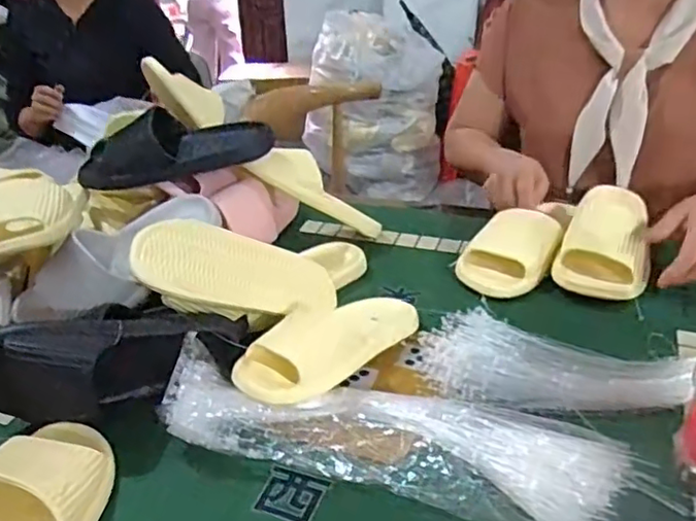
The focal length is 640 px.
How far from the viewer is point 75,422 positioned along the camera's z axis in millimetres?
607

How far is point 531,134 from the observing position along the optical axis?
1.104m

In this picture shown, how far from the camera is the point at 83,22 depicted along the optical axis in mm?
1635

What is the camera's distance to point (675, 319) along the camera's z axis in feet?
2.604

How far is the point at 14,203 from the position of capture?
81.8 cm

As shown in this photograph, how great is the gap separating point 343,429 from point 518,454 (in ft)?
0.503

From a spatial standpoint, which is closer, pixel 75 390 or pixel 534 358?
pixel 75 390

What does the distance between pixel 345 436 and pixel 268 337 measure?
0.515 ft

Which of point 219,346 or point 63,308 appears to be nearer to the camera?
point 219,346

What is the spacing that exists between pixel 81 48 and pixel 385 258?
1159 millimetres

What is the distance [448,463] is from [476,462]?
2.4 cm

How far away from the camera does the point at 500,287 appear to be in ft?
2.792

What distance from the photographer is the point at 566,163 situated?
1.051 metres

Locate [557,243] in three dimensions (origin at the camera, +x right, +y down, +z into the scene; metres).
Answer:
(0.271, -0.020, 0.880)

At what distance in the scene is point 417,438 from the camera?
0.578 meters

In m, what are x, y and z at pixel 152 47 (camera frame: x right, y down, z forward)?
(-0.543, -0.586, 1.758)

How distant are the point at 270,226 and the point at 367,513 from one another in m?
0.517

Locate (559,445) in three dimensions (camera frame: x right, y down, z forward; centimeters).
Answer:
(17.3, 15.4, 54.5)

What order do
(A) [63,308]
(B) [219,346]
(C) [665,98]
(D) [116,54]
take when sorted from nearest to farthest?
(B) [219,346], (A) [63,308], (C) [665,98], (D) [116,54]

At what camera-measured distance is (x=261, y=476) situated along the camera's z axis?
0.573 metres

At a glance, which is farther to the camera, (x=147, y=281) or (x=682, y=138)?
(x=682, y=138)

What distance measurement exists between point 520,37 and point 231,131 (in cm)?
49.6

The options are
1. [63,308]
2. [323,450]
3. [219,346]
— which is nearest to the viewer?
[323,450]
